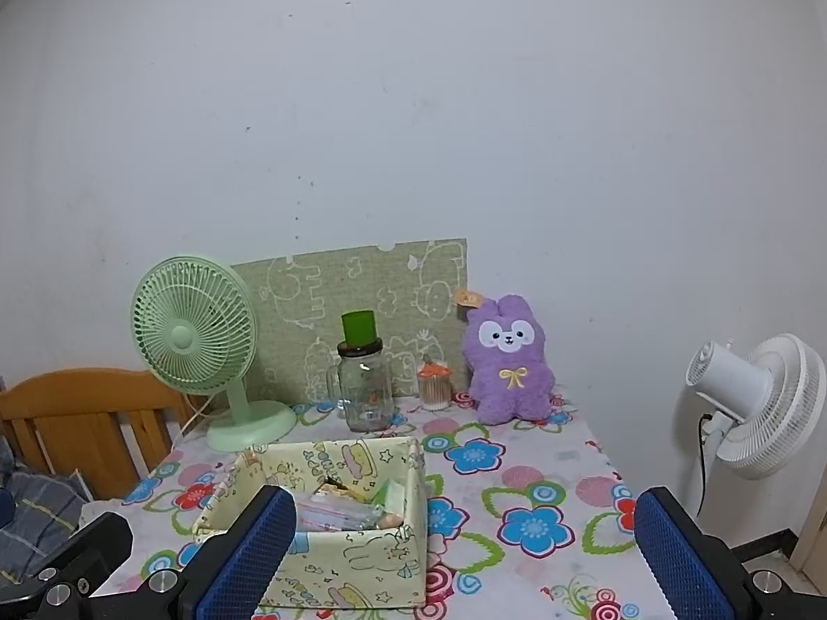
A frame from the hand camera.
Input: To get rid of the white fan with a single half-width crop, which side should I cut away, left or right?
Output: Right.
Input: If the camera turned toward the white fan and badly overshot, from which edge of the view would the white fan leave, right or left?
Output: Left.
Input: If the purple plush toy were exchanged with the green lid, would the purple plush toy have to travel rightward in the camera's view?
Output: No.
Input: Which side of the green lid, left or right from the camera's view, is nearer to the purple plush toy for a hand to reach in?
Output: Right.
